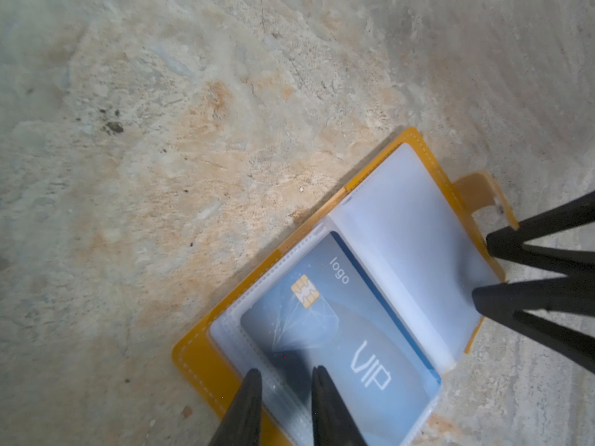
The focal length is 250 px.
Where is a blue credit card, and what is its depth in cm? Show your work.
Pixel: (324, 319)
Edges: (291, 391), (396, 316)
Apparent span = sqrt((396 - 291)**2 + (391 - 316)**2) = 129 px
True span ~ 5.7 cm
Distance = focal length * true span / apparent span = 250 * 5.7 / 129 = 11.0 cm
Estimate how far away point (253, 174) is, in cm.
11.6
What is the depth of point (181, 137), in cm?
10.9
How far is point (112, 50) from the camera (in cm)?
10.5
